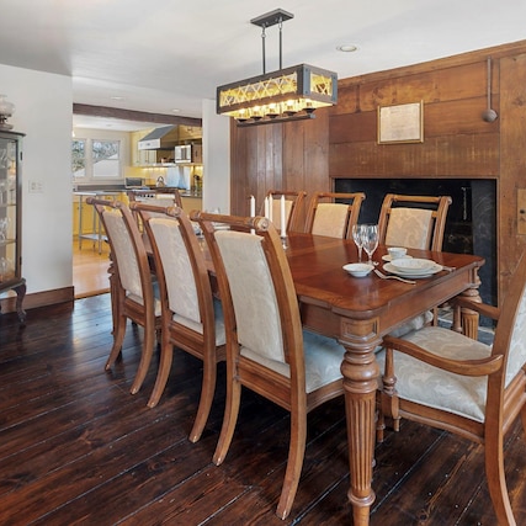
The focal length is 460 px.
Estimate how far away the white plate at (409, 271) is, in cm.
186.4
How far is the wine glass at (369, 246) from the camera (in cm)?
205.9
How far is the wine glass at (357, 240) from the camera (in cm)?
207.6
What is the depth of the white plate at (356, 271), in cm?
188.8
